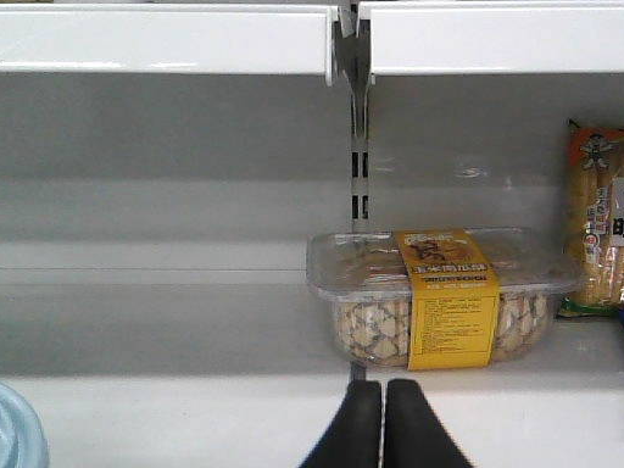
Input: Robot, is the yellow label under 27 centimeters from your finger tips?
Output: No.
